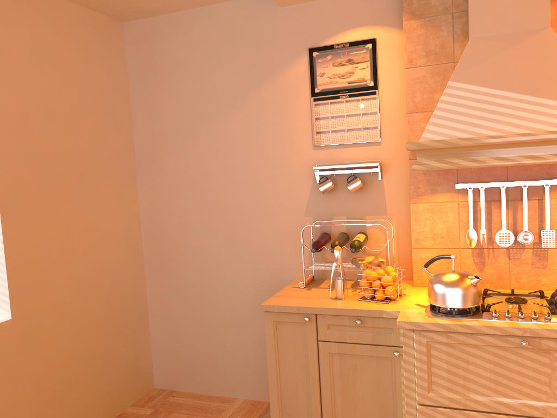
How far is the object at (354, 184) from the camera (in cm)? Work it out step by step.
Edge pixels: (349, 176), (357, 189)
True size ≈ 9.5 cm
Apparent size = √((357 − 349)² + (189 − 176)²) = 15 px
Focal length ≈ 480 px
Distance from the camera = focal length × true size ÷ apparent size = 480 × 9.5 ÷ 15 = 304.0 cm
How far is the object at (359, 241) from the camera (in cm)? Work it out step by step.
Edge pixels: (365, 233), (351, 252)
True size ≈ 13.9 cm
Apparent size = √((365 − 351)² + (252 − 233)²) = 24 px
Distance from the camera = focal length × true size ÷ apparent size = 480 × 13.9 ÷ 24 = 278.0 cm
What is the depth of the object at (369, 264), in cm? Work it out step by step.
Edge pixels: (352, 261), (385, 262)
True size ≈ 19.6 cm
Apparent size = √((385 − 352)² + (262 − 261)²) = 33 px
Distance from the camera = focal length × true size ÷ apparent size = 480 × 19.6 ÷ 33 = 285.1 cm
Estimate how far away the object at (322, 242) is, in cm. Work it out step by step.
Edge pixels: (329, 234), (311, 252)
True size ≈ 15.1 cm
Apparent size = √((329 − 311)² + (252 − 234)²) = 25 px
Distance from the camera = focal length × true size ÷ apparent size = 480 × 15.1 ÷ 25 = 289.9 cm
